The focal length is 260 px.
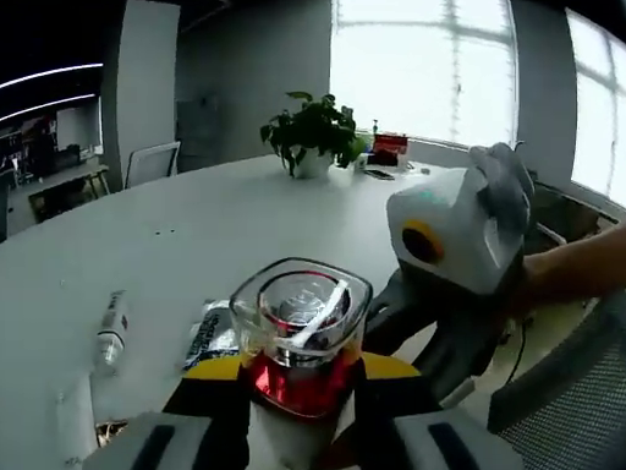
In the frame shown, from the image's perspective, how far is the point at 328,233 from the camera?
1.694 ft

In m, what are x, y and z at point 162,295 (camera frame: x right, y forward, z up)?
(-0.208, 0.308, -0.084)

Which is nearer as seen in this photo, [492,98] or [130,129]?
[492,98]

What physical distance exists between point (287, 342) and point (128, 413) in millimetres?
220

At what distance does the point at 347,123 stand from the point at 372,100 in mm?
1560

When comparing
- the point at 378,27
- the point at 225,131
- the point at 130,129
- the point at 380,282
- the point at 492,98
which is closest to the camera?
the point at 380,282

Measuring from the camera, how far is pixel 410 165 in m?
1.40

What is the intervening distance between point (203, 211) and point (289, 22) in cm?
266.6

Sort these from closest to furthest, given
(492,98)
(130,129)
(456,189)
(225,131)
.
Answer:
(456,189) < (492,98) < (130,129) < (225,131)

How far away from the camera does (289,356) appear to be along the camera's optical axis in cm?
7.0

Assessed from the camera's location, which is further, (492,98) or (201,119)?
(201,119)

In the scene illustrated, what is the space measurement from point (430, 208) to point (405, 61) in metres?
2.45

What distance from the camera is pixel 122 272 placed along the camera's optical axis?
346 mm

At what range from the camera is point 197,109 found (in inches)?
113.60

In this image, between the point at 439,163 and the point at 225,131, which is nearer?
the point at 439,163

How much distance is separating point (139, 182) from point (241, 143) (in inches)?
81.17

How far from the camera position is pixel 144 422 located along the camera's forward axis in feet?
0.16

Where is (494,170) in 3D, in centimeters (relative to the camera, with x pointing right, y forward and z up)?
(8.5, 9.6, 3.0)

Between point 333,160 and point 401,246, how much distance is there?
0.90 m

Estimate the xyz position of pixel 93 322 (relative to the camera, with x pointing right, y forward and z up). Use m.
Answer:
(-0.289, 0.235, -0.116)

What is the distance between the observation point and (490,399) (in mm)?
172

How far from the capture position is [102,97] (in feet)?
6.11

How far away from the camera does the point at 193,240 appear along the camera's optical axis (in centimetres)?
46.2
